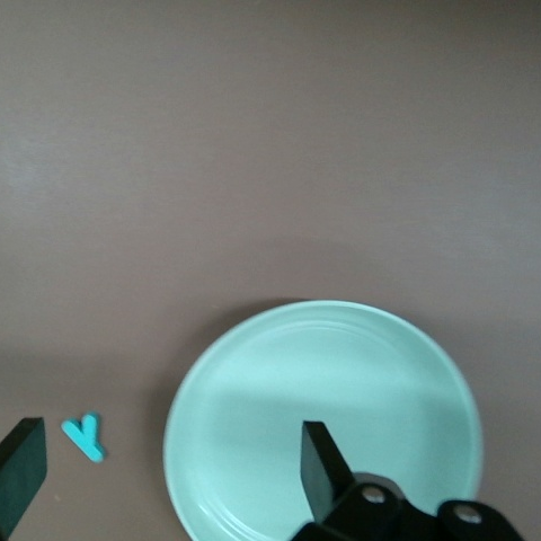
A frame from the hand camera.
camera-to-blue plate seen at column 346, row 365 distance: 0.29 m
lateral correction for the blue plate: Right by 0.10 m
